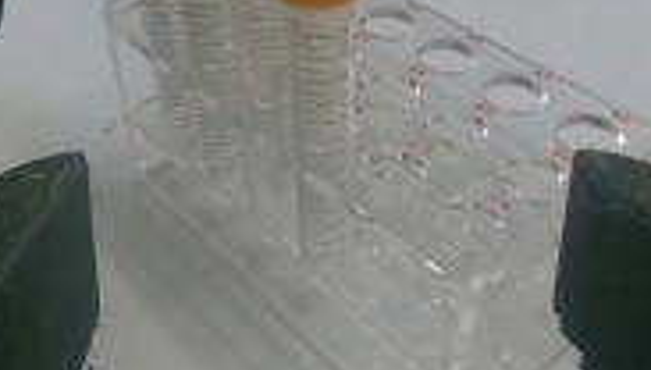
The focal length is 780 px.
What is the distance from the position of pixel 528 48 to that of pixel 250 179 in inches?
7.12

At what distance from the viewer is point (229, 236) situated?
0.268 m

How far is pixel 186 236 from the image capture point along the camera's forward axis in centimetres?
27.1

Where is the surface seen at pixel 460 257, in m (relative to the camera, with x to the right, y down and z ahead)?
(0.029, 0.016, 0.172)

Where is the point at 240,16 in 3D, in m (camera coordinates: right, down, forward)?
(-0.022, -0.042, 0.195)

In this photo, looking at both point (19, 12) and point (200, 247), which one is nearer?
point (200, 247)

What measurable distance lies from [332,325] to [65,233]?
163mm

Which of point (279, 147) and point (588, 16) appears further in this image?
point (588, 16)

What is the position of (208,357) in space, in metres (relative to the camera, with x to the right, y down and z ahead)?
(-0.036, 0.053, 0.234)

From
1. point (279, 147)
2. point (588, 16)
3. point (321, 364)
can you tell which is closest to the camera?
point (279, 147)

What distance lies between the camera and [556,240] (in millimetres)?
177

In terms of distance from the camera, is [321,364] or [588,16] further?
[588,16]

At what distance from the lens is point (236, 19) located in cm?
19.7

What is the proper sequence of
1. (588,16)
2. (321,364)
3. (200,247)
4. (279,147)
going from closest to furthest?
(279,147), (321,364), (200,247), (588,16)

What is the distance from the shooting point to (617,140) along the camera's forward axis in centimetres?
20.1

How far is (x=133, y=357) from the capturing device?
0.233m

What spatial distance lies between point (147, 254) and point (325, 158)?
0.096 m

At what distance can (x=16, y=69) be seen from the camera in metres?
0.343

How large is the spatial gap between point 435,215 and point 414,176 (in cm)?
1.3

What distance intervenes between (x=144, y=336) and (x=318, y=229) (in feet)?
0.233

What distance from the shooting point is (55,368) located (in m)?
0.081

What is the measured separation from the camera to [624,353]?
0.091 m

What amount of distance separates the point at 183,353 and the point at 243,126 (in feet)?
0.244
